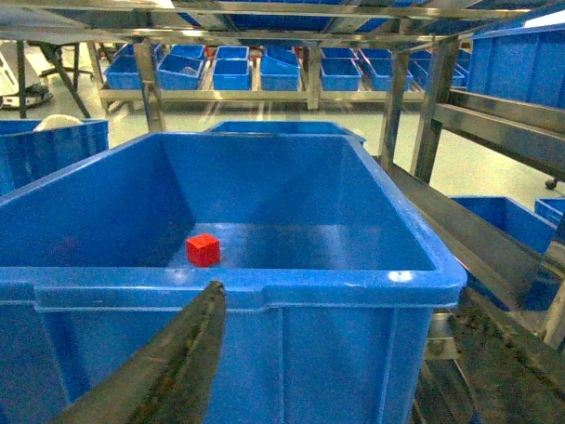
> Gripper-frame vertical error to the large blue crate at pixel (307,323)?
0.095 metres down
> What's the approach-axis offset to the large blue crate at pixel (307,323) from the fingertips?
around 0.080 metres
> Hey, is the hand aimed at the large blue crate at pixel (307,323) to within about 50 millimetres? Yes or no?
no
